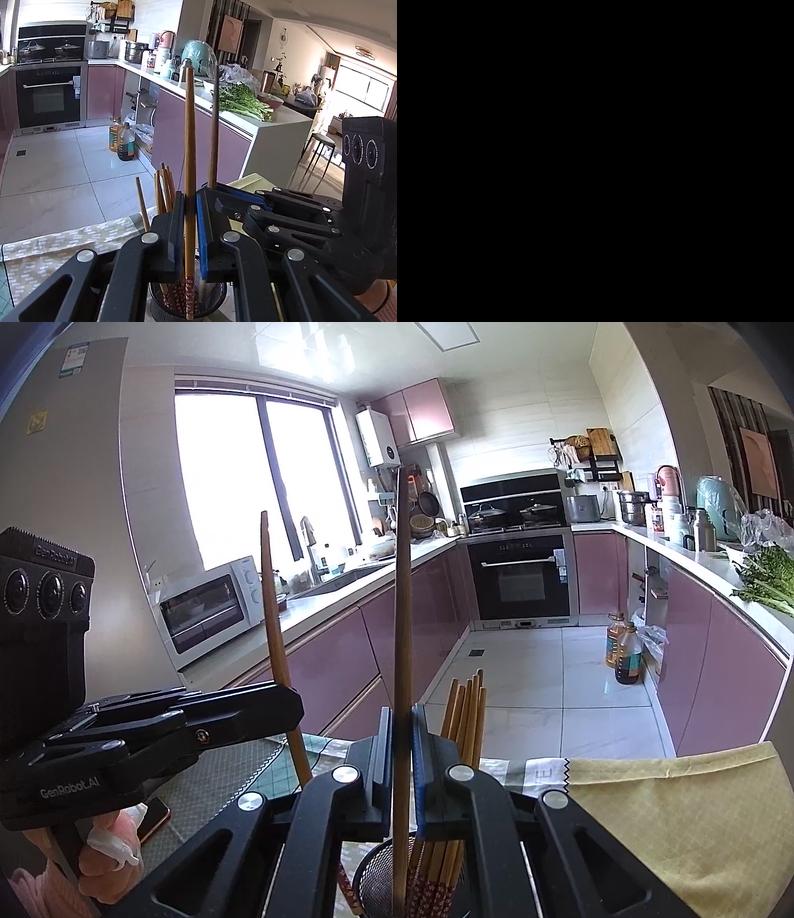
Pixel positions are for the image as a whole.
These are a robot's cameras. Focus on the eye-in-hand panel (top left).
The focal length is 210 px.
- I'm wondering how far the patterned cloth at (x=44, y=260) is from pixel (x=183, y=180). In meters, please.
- 1.06 m
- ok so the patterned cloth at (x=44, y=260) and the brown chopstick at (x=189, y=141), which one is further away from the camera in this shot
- the patterned cloth
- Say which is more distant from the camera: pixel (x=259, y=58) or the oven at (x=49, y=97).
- pixel (x=259, y=58)
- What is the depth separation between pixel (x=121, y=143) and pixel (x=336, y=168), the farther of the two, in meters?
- 1.40 m
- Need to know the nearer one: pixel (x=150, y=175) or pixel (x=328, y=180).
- pixel (x=150, y=175)
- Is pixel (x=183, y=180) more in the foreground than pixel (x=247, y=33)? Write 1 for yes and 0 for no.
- 1
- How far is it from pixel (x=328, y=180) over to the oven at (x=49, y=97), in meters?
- 3.76 m
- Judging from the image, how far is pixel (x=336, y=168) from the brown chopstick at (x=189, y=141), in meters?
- 3.91 m
